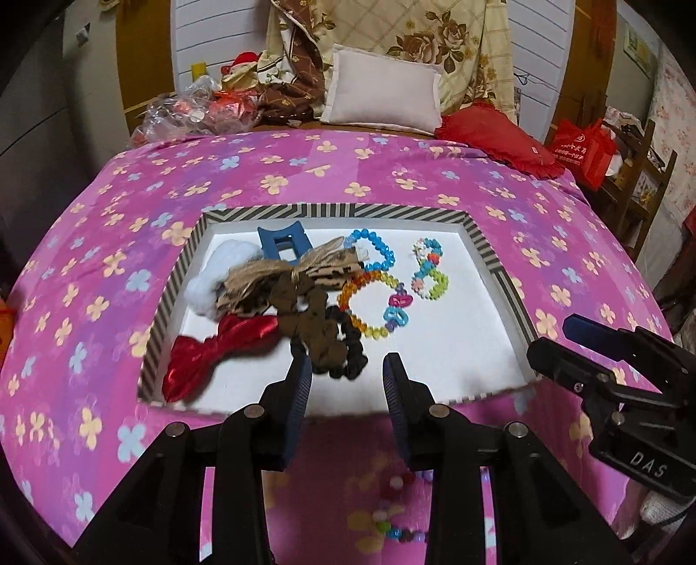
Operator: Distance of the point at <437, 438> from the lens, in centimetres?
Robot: 6.8 cm
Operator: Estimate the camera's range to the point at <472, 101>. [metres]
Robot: 0.759 m
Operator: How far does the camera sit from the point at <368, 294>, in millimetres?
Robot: 259 mm
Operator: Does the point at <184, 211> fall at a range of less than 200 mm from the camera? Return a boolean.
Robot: False
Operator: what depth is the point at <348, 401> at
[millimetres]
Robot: 193 mm
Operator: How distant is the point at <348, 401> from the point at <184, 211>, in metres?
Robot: 0.359 m
